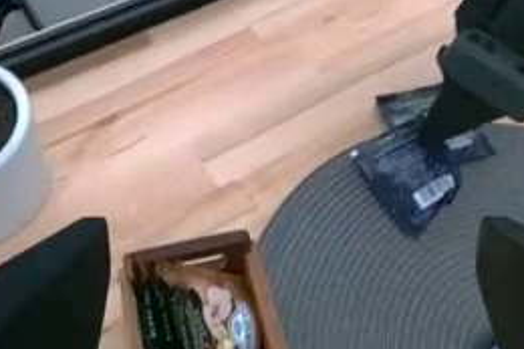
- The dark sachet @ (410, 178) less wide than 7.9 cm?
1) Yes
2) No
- 1
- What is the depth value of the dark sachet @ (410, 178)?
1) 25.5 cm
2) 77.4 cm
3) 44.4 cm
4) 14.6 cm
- 3
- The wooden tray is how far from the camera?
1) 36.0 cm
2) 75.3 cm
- 1
